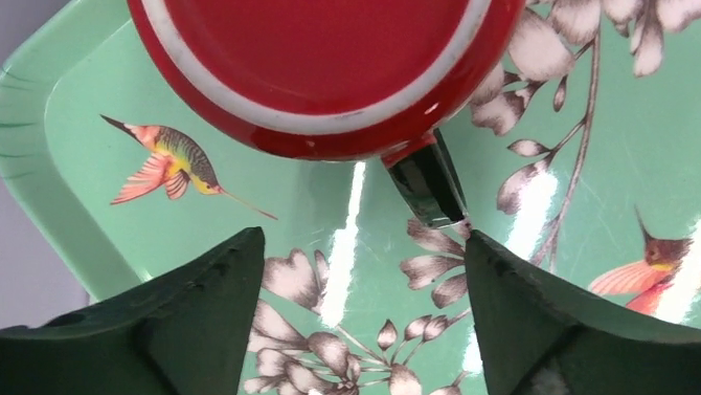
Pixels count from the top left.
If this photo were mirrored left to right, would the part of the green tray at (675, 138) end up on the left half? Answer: yes
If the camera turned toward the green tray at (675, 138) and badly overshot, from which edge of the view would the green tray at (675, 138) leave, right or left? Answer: left
